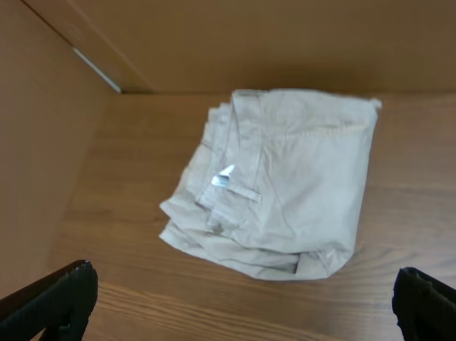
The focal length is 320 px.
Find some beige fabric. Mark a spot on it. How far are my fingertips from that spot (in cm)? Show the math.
Where the fingertips would meet: at (244, 279), depth ≈ 9.5 cm
Beige fabric: at (261, 209), depth ≈ 45.0 cm
Ahead = object depth - fingertip depth = 45.0 - 9.5 = 35.5 cm
Right of the fingertips ≈ 2.2 cm
Down from the fingertips ≈ 2.5 cm
Straight-line distance = sqrt(ahead^2 + right^2 + down^2) = sqrt(35.5^2 + 2.2^2 + 2.5^2) = 35.7 cm
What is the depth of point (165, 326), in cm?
46.8
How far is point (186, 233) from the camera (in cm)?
48.7
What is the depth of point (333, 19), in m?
0.398
